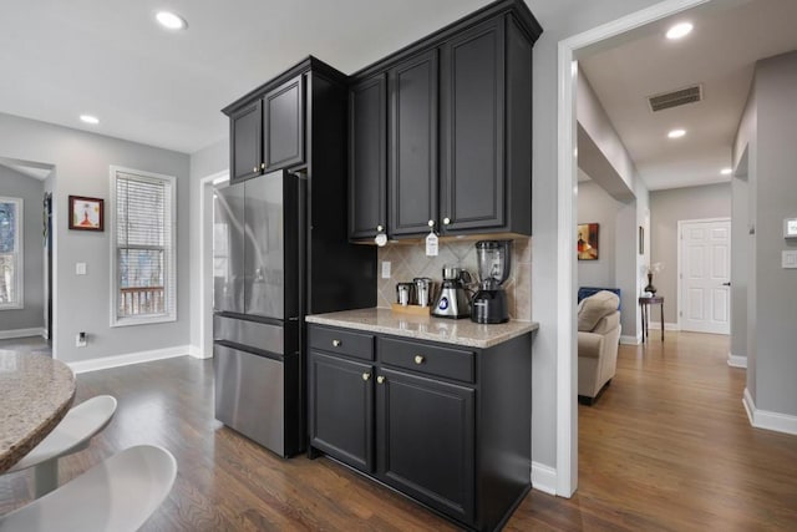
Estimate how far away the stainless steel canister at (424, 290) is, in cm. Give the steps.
Edges: (423, 277), (423, 307)
Actual span ≈ 19.7 cm
Apparent span = 307 - 277 = 30 px
Focal length ≈ 390 px
Distance = focal length · actual span / apparent span = 390 · 19.7 / 30 = 256.1 cm
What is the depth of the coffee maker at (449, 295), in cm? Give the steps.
Edges: (451, 266), (451, 318)
Actual span ≈ 31.3 cm
Apparent span = 318 - 266 = 52 px
Distance = focal length · actual span / apparent span = 390 · 31.3 / 52 = 234.8 cm
